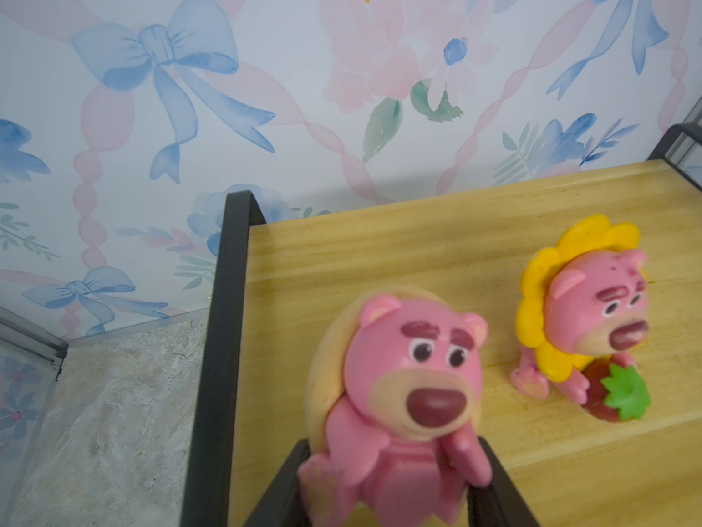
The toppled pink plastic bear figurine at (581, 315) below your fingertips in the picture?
No.
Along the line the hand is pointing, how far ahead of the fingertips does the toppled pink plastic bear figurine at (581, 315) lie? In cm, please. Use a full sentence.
Looking down the gripper's axis, the fingertips are behind the toppled pink plastic bear figurine at (581, 315) by 2.1 centimeters.
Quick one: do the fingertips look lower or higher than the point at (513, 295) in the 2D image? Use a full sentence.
In the 2D image, the fingertips appear lower than the point at (513, 295).
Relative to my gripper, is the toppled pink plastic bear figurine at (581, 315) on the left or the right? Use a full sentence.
The toppled pink plastic bear figurine at (581, 315) lies to the gripper's right.
